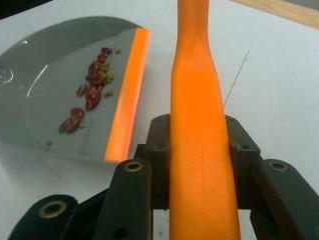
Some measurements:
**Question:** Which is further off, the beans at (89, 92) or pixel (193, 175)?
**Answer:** Looks like the beans at (89, 92).

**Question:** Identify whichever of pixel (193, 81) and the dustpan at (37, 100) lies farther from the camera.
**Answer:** That would be the dustpan at (37, 100).

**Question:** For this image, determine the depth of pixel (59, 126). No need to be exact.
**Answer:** About 24 cm.

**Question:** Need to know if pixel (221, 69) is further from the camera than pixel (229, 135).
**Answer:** Yes.

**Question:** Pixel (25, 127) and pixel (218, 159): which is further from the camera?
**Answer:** The farther one is pixel (25, 127).

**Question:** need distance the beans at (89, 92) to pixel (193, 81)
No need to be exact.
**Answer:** The distance is about 18 cm.

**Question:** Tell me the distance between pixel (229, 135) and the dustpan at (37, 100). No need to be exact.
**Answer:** approx 25 cm

